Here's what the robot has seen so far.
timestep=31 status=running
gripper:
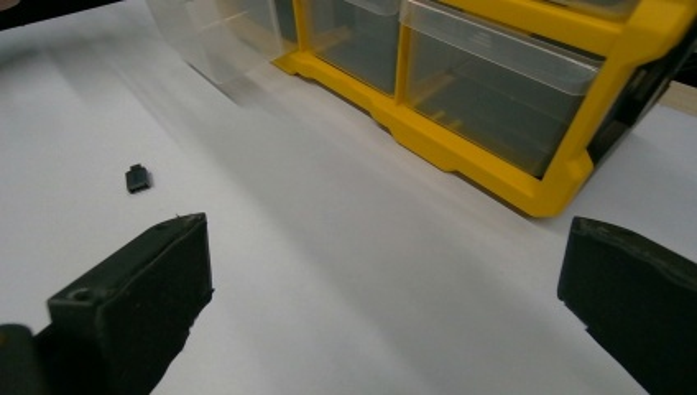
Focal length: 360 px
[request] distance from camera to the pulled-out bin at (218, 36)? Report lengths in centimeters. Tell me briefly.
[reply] Depth: 28.4 cm.
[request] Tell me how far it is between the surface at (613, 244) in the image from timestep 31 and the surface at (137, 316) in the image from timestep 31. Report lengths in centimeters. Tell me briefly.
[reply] Approximately 9.2 cm.
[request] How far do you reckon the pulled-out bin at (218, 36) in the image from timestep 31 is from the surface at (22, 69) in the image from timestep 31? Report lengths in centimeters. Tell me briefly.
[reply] I'd say 26.7 cm.
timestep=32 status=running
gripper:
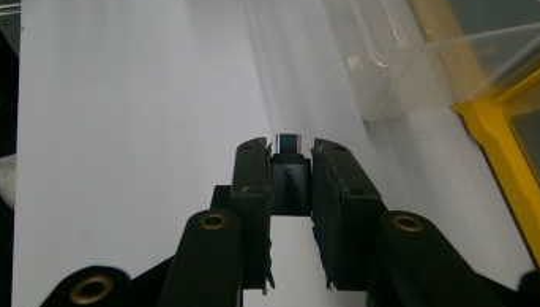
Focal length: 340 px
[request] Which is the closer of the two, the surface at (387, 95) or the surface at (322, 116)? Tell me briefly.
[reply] The surface at (387, 95) is nearer.
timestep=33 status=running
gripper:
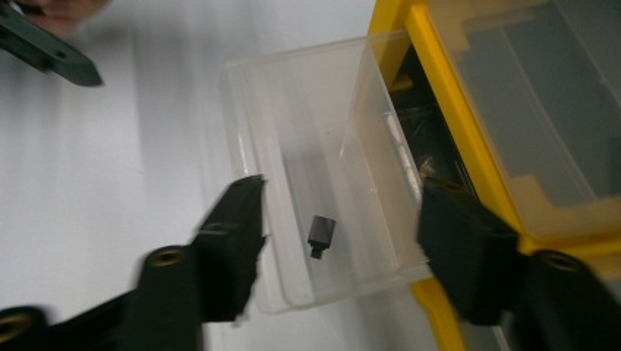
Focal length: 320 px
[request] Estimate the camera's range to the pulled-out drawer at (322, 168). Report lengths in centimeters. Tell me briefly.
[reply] Somewhere near 24.9 cm.
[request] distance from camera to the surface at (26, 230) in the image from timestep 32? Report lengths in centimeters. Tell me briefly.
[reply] About 21.1 cm.
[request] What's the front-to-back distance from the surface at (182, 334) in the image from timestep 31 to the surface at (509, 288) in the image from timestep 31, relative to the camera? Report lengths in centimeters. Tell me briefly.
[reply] I'd say 12.4 cm.
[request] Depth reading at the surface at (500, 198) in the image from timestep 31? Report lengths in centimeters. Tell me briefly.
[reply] 24.5 cm.
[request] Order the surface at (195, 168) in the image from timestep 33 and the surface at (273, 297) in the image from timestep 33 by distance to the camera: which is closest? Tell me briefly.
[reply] The surface at (273, 297) in the image from timestep 33 is closest.
